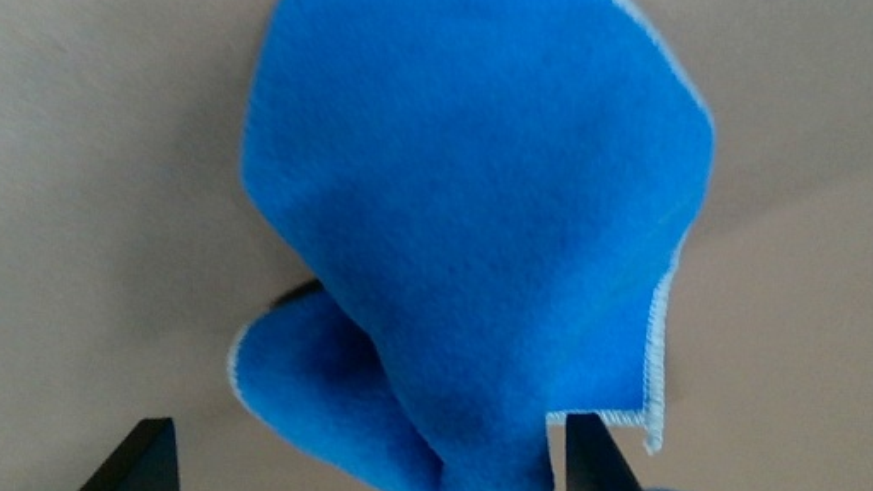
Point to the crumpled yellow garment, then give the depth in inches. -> Not in this picture
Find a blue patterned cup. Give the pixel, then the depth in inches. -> Can't see any blue patterned cup
